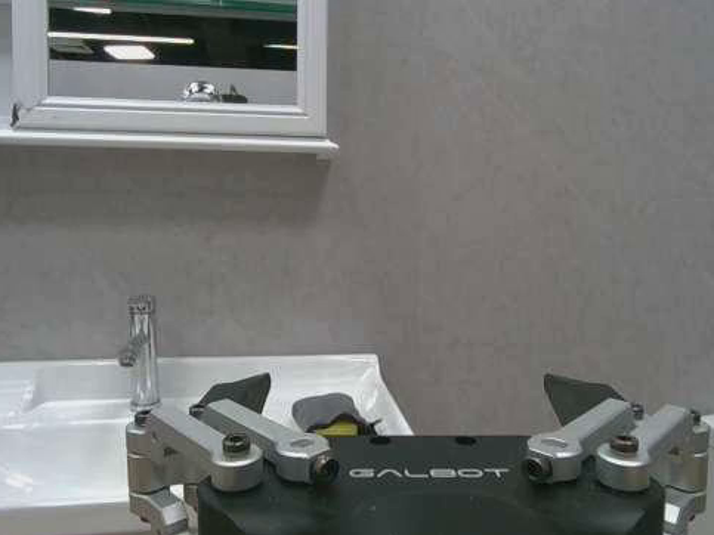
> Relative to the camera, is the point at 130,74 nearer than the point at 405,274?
Yep.
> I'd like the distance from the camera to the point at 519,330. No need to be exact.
45 inches.
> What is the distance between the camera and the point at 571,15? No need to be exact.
44 inches.
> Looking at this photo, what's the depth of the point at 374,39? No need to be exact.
42 inches.
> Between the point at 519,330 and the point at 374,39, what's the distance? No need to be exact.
25 inches.
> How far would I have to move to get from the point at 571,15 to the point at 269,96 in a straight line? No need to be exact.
25 inches.
